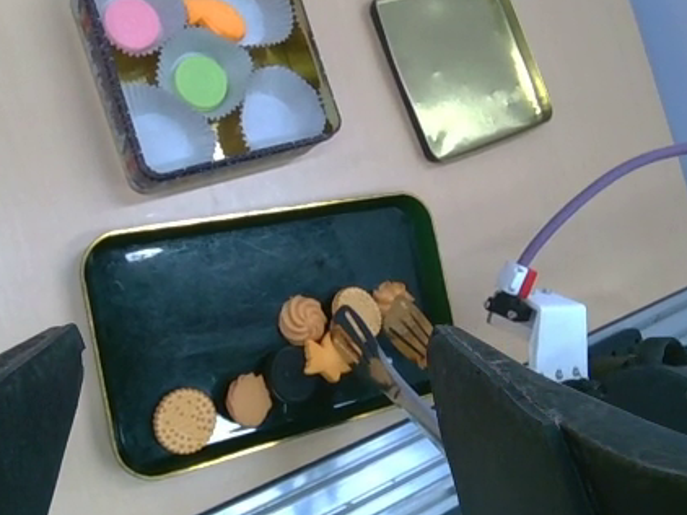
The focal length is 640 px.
Q: If the image were rotated by two quarter turns, would the pink cookie at 132,23 sit on the right or left?
A: right
Q: In a horizontally flipped, selfie-style version of this photo, is the orange cookie at 186,414 on the right or left?
A: right
